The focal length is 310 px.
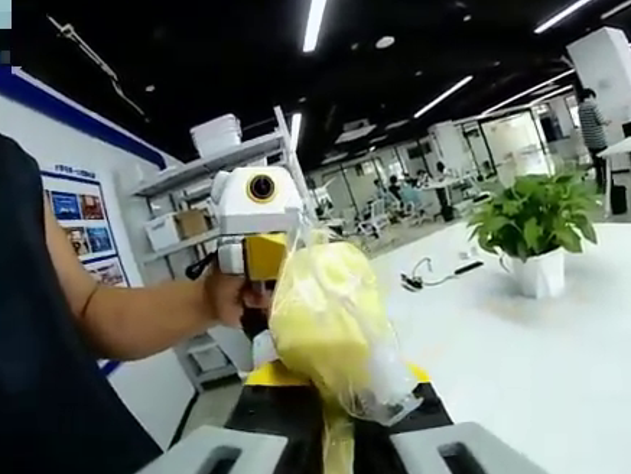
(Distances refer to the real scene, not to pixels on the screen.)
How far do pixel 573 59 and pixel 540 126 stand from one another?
5.005 feet

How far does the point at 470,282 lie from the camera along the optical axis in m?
0.924

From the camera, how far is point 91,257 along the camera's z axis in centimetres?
166.1

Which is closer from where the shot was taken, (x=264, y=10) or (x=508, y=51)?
(x=264, y=10)

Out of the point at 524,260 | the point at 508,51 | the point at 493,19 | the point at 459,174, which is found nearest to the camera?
the point at 524,260

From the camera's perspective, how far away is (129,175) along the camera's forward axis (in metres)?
2.470

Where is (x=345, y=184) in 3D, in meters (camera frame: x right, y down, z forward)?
(0.564, -0.987, 5.617)

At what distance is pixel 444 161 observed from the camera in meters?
5.185

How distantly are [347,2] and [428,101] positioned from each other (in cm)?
344.3

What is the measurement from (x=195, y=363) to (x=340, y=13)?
137.15 inches

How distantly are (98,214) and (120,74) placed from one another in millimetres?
1312

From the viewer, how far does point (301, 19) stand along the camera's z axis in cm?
223.4

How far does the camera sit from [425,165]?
214.02 inches

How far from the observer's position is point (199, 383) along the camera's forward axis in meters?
2.393

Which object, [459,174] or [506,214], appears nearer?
[506,214]

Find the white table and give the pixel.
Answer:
[597,370]

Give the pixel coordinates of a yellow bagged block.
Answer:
[325,321]

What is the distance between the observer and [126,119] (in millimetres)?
2432

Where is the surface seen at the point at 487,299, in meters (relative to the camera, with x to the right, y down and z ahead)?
(0.488, 0.188, 0.760)
